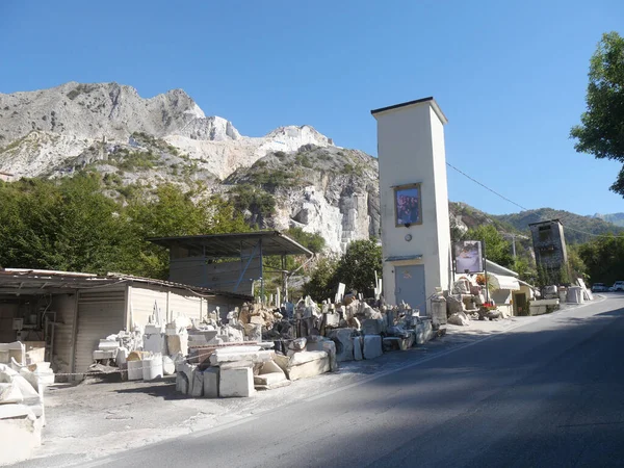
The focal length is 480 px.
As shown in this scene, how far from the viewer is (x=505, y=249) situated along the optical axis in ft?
219

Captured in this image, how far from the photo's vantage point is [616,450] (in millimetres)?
4707

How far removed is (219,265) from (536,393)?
19003 millimetres

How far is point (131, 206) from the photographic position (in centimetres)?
4209

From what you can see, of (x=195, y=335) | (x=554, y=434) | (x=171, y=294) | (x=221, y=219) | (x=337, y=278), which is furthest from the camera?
(x=337, y=278)

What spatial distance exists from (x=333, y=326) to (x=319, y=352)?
193 inches

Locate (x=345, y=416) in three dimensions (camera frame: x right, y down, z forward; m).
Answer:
(0.49, 2.63, 6.86)

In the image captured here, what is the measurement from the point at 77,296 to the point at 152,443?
10.7 metres

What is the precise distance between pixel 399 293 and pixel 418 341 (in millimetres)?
10984

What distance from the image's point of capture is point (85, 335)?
15.1 meters

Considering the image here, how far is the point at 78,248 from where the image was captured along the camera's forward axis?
2584 centimetres

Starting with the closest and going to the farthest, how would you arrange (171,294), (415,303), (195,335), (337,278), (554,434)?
(554,434) → (195,335) → (171,294) → (415,303) → (337,278)

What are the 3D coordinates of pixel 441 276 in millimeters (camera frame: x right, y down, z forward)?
(6793, 2210, 24984)

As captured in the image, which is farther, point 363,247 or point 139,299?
point 363,247

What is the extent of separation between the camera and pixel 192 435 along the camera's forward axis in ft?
21.3

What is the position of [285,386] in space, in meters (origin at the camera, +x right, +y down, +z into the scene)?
(-0.53, 3.05, 9.52)

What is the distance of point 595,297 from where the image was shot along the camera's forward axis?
4200 cm

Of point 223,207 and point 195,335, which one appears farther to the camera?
point 223,207

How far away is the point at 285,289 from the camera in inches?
1033

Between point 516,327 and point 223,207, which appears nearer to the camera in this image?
point 516,327

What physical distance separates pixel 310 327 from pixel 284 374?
19.3 ft

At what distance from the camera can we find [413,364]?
1145cm

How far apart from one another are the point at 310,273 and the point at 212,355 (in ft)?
133
